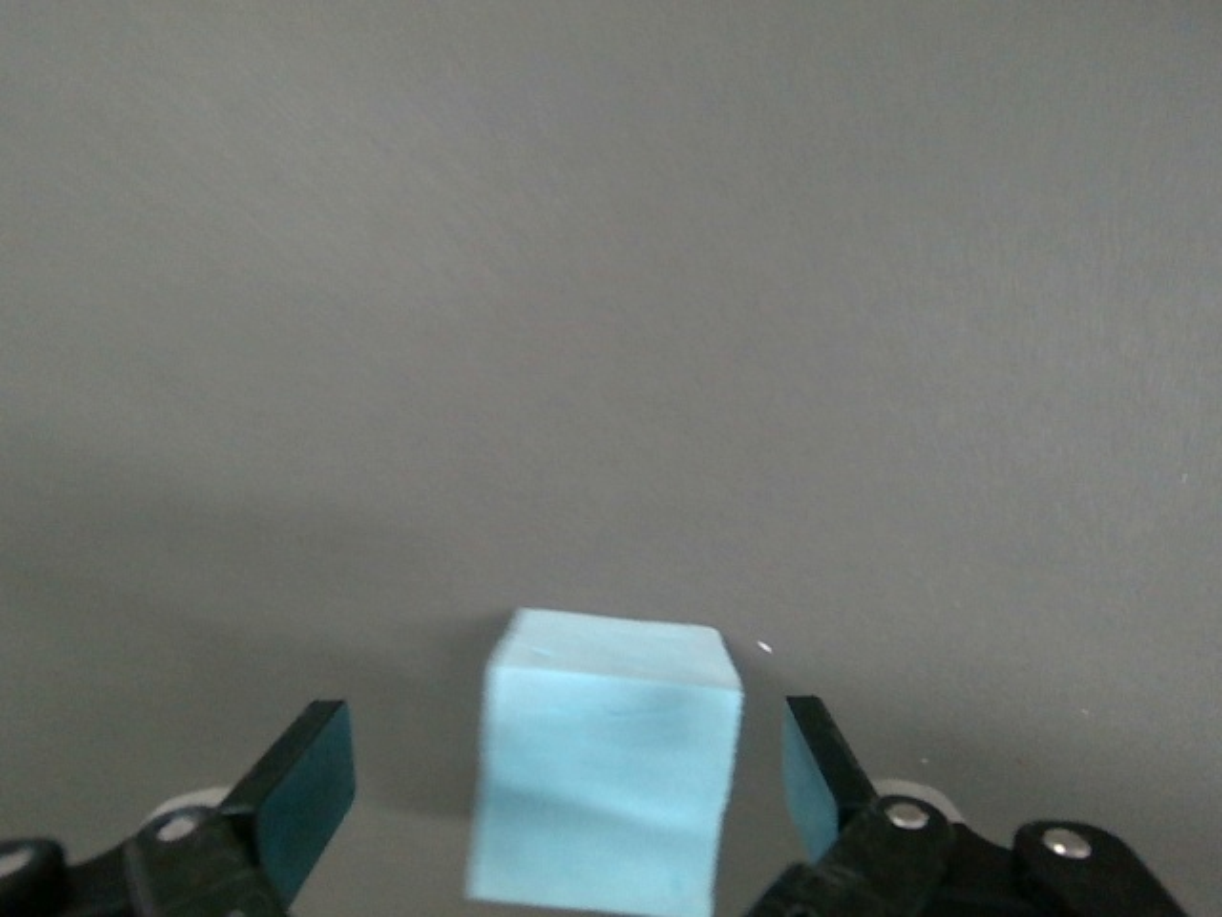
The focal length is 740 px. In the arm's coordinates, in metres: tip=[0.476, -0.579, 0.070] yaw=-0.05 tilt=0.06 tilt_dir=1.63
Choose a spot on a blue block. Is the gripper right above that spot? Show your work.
Blue block: at (606, 765)
Spot straight below the gripper: (576, 714)
Gap right in the picture: about 0.007 m
Gap up in the picture: about -0.014 m
Picture right, in the arm's axes = (cos(yaw), sin(yaw)) = (cos(-0.05), sin(-0.05)) = (0.999, -0.050)
Picture up, in the arm's axes = (-sin(yaw), cos(yaw)) = (0.050, 0.999)
Move = gap right * picture right + gap up * picture up = 0.007 * (0.999, -0.050) + (-0.014) * (0.050, 0.999) = (0.006, -0.014) m
Goal = tip + move = (0.476, -0.579) + (0.006, -0.014) = (0.482, -0.593) m
Distance to move = sqrt(0.006^2 + (-0.014)^2) = 0.015 m
Lined up (within 0.02 m)? 0.015 < 0.02, so yes
